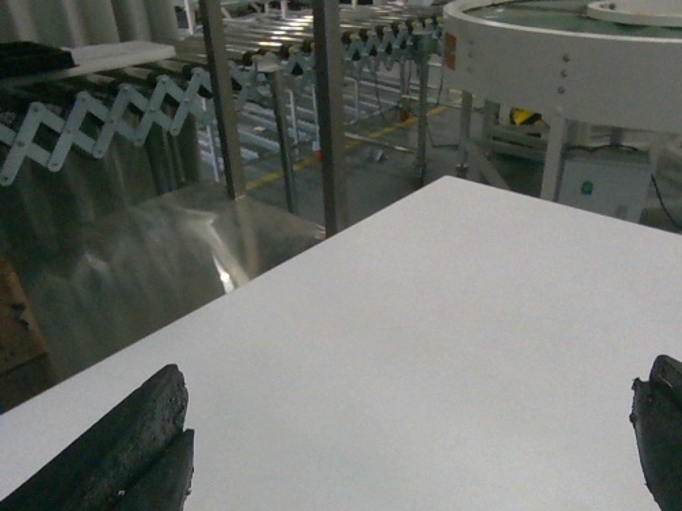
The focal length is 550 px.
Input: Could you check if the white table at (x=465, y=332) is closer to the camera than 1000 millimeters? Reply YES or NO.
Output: YES
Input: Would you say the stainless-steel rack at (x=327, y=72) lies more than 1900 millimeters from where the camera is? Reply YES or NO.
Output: NO
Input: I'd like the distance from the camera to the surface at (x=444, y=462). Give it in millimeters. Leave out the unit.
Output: 389
